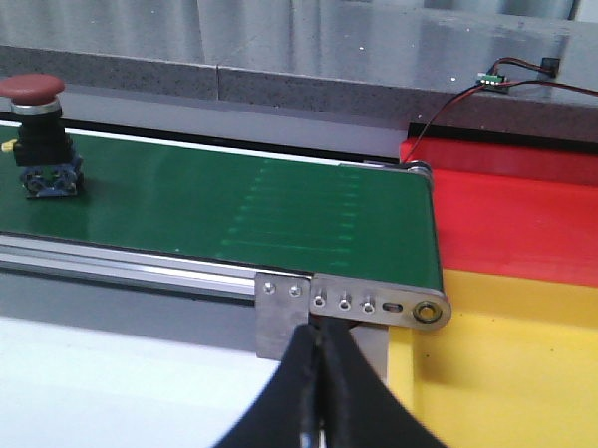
Does moving the green conveyor belt at (151, 198) rightward, as the camera sees it, eat into the gap between it and the red button at (34, 89)?
no
Scanning the photo from left to right, which object comes up first: the green conveyor belt at (151, 198) or the red button at (34, 89)?
the red button
Of the right or left border of the picture, which does the yellow tray at (525, 383) sit away from?
left
